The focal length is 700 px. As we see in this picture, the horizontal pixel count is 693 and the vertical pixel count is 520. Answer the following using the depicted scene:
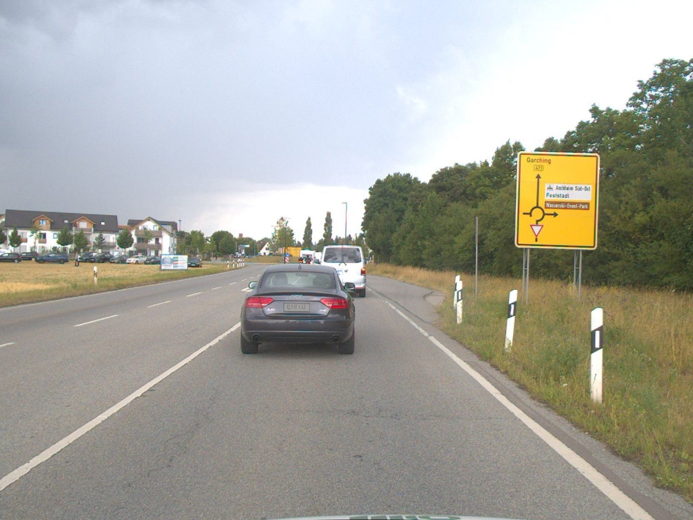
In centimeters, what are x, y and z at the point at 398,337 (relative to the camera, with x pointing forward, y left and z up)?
(1385, -103, -146)

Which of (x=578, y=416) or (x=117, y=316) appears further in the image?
(x=117, y=316)

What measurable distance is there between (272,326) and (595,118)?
5521cm

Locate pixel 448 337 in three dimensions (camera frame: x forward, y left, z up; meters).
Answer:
(14.02, -2.05, -1.49)

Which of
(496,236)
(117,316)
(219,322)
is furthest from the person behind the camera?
(496,236)

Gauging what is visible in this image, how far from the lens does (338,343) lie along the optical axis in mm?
11059

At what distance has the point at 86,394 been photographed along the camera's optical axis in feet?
26.2

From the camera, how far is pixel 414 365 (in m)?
10.2

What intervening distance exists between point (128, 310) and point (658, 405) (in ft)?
52.1

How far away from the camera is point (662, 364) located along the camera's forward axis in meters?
10.3

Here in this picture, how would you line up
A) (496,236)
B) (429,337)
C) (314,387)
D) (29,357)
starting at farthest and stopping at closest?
(496,236)
(429,337)
(29,357)
(314,387)

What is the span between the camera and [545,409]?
7512 millimetres

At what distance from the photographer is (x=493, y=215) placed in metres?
46.7

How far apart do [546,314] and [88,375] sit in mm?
13443

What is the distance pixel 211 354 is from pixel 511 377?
15.2 ft

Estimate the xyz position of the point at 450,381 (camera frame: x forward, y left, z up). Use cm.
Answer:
(894, -133, -148)

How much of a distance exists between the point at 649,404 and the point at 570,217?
16.2 meters

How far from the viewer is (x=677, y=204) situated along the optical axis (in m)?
25.1

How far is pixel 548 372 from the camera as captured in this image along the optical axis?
834cm

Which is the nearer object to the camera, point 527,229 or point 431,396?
point 431,396

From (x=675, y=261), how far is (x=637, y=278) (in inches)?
102

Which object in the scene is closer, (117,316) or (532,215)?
(117,316)

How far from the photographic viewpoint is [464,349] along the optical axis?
477 inches
